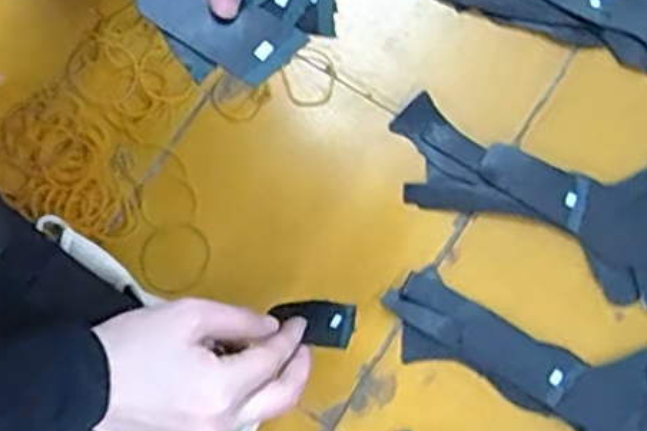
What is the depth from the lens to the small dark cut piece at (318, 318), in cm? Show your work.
Opposite edges: (268, 312), (355, 321)
Physical size across the view ≈ 5.2 cm
Apparent size = sqrt((355 - 268)^2 + (321 - 312)^2) = 87 px
Focal length ≈ 810 px
Depth = focal length * physical size / apparent size = 810 * 5.2 / 87 = 48.4 cm
